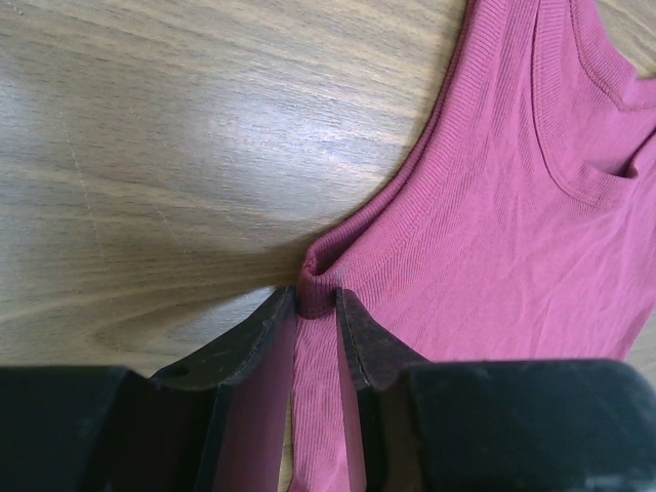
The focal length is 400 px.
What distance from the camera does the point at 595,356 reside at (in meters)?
0.337

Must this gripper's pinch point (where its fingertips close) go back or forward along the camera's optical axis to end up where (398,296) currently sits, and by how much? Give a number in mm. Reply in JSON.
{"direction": "forward", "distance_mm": 40}

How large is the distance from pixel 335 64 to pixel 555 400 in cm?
13.6

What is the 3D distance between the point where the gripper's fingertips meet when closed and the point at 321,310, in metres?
0.017

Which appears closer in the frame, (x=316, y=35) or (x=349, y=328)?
(x=349, y=328)

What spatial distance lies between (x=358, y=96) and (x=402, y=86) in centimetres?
2.1

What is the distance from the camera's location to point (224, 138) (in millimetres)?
131

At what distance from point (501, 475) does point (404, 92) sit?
15.4cm

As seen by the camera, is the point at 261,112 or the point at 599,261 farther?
the point at 599,261

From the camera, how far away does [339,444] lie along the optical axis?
21.0cm

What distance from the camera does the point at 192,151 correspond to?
0.128 m

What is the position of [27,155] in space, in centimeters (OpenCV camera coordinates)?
(-8.2, -2.6, 10.7)

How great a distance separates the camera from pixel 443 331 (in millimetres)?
221

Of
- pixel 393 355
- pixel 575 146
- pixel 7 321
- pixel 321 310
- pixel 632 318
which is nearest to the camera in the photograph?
pixel 393 355

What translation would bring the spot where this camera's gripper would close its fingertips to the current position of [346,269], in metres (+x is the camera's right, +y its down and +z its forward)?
(0.012, -0.009, 0.015)

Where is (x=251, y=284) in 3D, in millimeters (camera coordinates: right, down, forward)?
(-30, 13, 155)

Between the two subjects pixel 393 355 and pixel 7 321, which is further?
pixel 7 321

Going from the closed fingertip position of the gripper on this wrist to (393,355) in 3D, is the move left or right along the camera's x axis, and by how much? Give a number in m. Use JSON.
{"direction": "right", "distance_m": 0.019}

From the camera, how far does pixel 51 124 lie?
0.107 meters

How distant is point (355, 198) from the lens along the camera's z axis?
0.165 metres

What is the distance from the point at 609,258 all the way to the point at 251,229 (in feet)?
0.890

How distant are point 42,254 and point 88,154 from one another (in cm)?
3.3

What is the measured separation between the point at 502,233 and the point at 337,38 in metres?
0.135

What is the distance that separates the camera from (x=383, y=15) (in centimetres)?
14.4

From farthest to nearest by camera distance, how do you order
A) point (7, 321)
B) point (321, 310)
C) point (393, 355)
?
point (321, 310)
point (7, 321)
point (393, 355)

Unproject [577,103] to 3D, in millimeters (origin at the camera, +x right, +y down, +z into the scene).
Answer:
(131, -79, 210)

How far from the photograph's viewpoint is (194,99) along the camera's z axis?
4.83 inches
